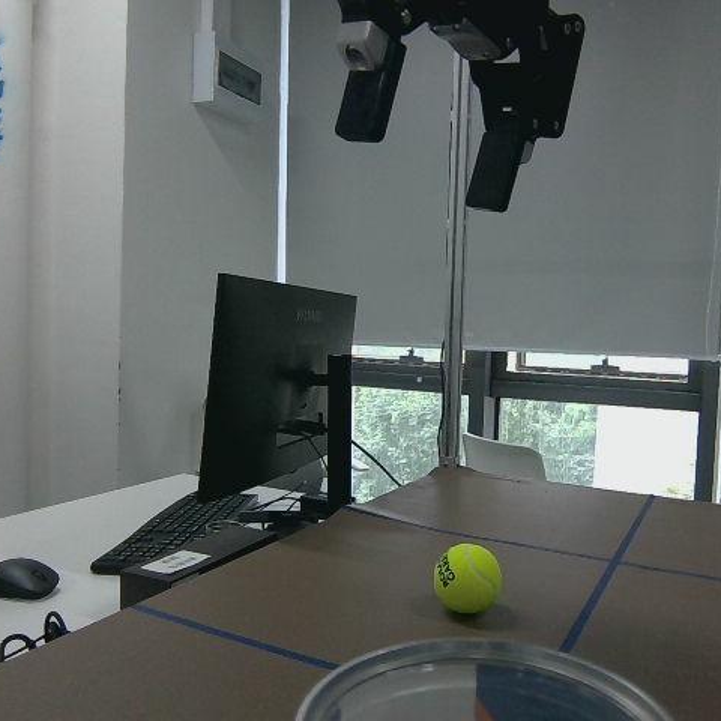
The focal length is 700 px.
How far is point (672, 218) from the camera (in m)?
2.30
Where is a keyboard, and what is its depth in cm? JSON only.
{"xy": [184, 521], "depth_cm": 123.8}
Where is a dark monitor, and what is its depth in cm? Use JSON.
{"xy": [278, 394], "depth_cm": 110.2}
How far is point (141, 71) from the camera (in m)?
2.18
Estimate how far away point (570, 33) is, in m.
0.33
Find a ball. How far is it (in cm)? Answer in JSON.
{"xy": [467, 579], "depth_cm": 67.8}
